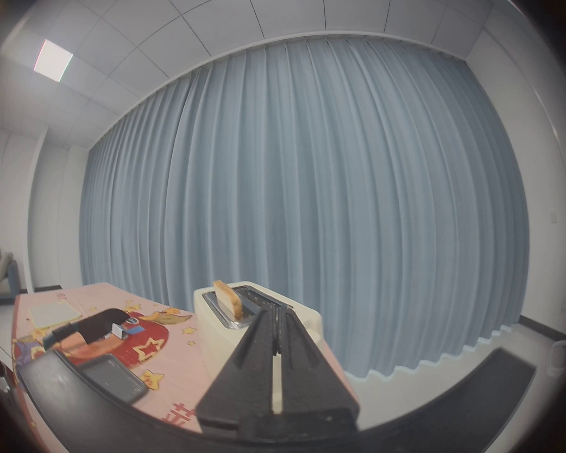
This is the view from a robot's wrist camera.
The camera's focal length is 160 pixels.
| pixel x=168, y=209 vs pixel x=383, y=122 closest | pixel x=383, y=122 |
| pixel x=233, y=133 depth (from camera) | 1012 millimetres |
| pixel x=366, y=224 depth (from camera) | 865 millimetres |
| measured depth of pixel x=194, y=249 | 1034 millimetres |
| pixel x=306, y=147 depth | 933 millimetres |
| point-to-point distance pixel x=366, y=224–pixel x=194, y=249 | 1127 millimetres |
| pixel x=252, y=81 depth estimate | 1036 millimetres |
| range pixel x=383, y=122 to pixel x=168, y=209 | 1639 millimetres |
